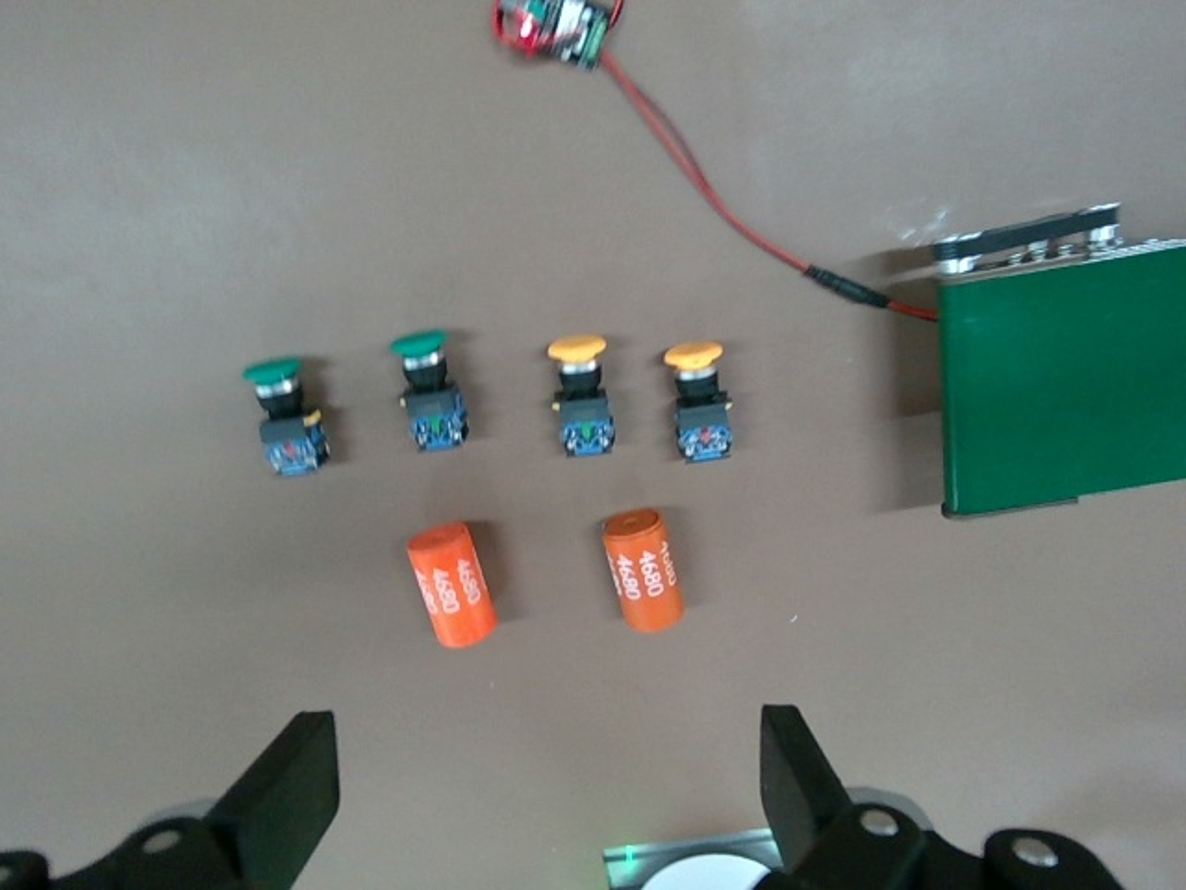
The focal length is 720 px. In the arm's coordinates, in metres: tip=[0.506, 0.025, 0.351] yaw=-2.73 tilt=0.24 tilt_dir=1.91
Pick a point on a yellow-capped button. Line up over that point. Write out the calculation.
Yellow-capped button: pixel (569, 351)
Going straight down, the gripper lands at: (591, 383)
Gap right in the picture ≈ -0.014 m
Gap up in the picture ≈ 0.023 m
Picture right, in the arm's axes = (cos(yaw), sin(yaw)) = (cos(-2.73), sin(-2.73)) = (-0.916, -0.400)
Picture up, in the arm's axes = (-sin(yaw), cos(yaw)) = (0.400, -0.916)
Move = gap right · picture right + gap up · picture up = -0.014 · (-0.916, -0.400) + 0.023 · (0.400, -0.916) = (0.022, -0.015) m
Target = tip + move = (0.506, 0.025) + (0.022, -0.015) = (0.528, 0.010) m
Distance to move = √(0.022² + (-0.015)²) = 0.027 m
Lined up before moving (within 0.02 m)? 0.027 ≥ 0.02, so no
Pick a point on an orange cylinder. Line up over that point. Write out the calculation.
Orange cylinder: pixel (441, 555)
Going straight down, the gripper lands at: (591, 383)
Gap right in the picture ≈ -0.108 m
Gap up in the picture ≈ -0.119 m
Picture right, in the arm's axes = (cos(yaw), sin(yaw)) = (cos(-2.73), sin(-2.73)) = (-0.916, -0.400)
Picture up, in the arm's axes = (-sin(yaw), cos(yaw)) = (0.400, -0.916)
Move = gap right · picture right + gap up · picture up = -0.108 · (-0.916, -0.400) + (-0.119) · (0.400, -0.916) = (0.051, 0.152) m
Target = tip + move = (0.506, 0.025) + (0.051, 0.152) = (0.557, 0.177) m
Distance to move = √(0.051² + 0.152²) = 0.160 m
Lined up before moving (within 0.02 m)? 0.160 ≥ 0.02, so no
